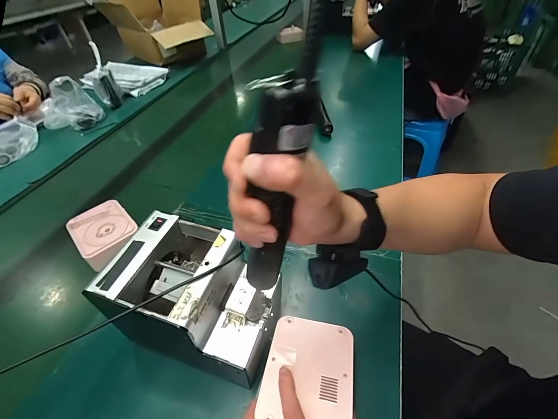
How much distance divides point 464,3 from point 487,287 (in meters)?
1.004

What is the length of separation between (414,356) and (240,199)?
0.422 meters

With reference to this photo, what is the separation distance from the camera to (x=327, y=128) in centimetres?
74.4

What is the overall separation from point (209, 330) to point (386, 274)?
292 millimetres

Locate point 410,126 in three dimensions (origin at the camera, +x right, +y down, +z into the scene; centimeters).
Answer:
(63.2, -39.9, 134.5)

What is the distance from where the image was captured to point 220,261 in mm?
315

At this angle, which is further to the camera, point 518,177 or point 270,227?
point 518,177

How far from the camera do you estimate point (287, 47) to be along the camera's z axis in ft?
4.789

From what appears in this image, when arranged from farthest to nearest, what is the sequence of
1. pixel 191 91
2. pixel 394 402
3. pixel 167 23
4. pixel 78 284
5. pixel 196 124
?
pixel 167 23 → pixel 191 91 → pixel 196 124 → pixel 78 284 → pixel 394 402

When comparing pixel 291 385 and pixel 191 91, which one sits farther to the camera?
pixel 191 91

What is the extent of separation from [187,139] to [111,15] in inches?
25.12

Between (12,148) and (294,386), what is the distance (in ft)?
3.083

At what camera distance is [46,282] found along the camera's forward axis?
78.3 centimetres

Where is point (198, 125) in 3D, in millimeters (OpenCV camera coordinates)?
(-311, -324, 1085)

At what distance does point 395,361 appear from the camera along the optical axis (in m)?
0.416

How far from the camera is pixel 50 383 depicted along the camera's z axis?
0.366 metres

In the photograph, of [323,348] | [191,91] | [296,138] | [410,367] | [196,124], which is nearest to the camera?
[296,138]

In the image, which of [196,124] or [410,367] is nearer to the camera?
[410,367]

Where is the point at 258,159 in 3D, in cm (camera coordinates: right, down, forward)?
(-1.2, -3.1, 17.4)

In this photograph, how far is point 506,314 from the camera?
676 millimetres

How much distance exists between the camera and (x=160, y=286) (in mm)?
318

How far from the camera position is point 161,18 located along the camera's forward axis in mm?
1465

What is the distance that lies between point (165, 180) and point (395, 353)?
1.101 metres
